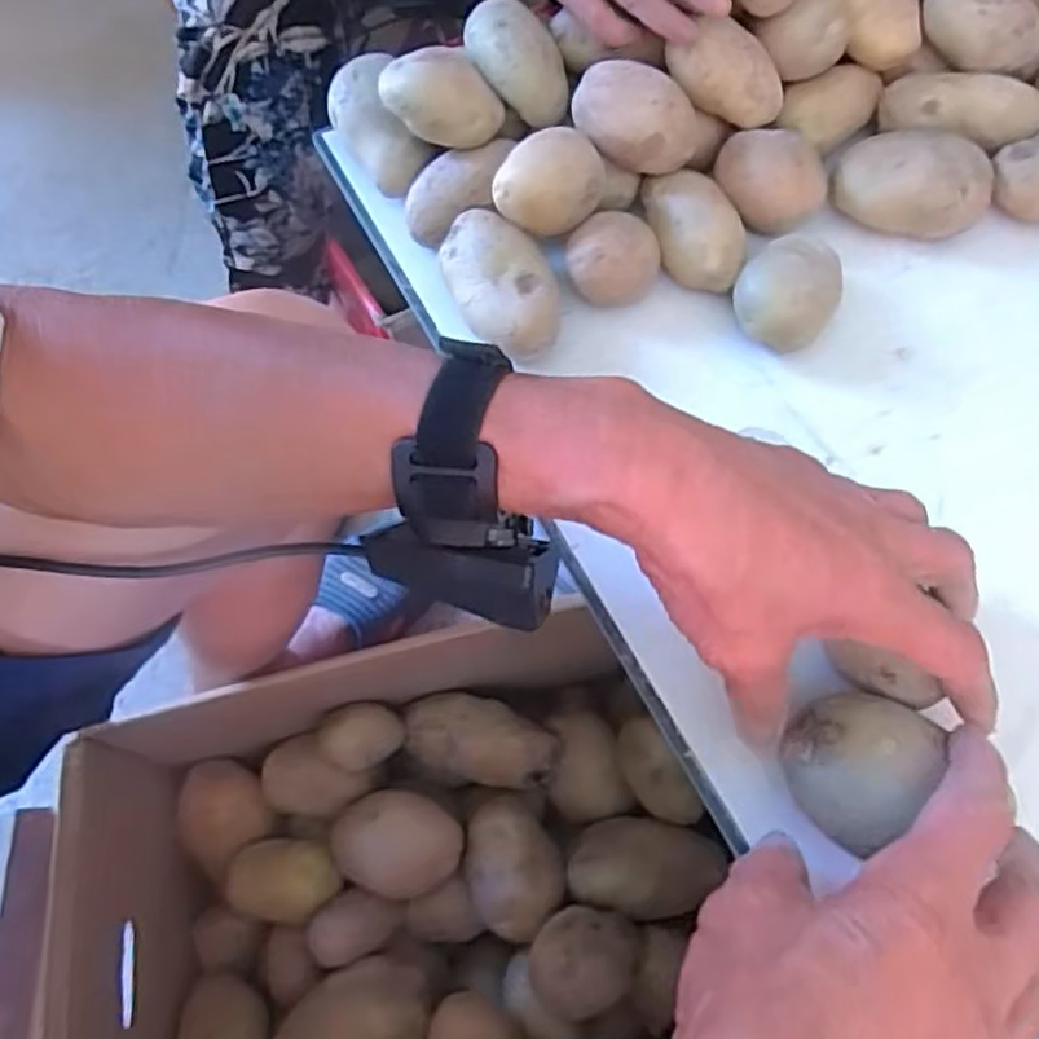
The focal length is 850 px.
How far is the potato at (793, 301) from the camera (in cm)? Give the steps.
Edges: (786, 235), (786, 355)
Physical span ≈ 6.3 cm
Span in the image = 355 - 235 = 120 px
Depth = focal length × physical span / span in the image = 850 × 6.3 / 120 = 44.6 cm
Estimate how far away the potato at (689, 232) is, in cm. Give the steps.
Edges: (678, 172), (723, 295)
Physical span ≈ 7.3 cm
Span in the image = √((723 - 678)² + (295 - 172)²) = 131 px
Depth = focal length × physical span / span in the image = 850 × 7.3 / 131 = 47.4 cm
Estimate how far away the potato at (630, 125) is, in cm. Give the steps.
Edges: (572, 118), (699, 118)
Physical span ≈ 6.9 cm
Span in the image = 699 - 572 = 127 px
Depth = focal length × physical span / span in the image = 850 × 6.9 / 127 = 46.2 cm
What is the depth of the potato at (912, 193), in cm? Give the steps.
Edges: (831, 183), (994, 183)
Physical span ≈ 9.1 cm
Span in the image = 994 - 831 = 163 px
Depth = focal length × physical span / span in the image = 850 × 9.1 / 163 = 47.5 cm
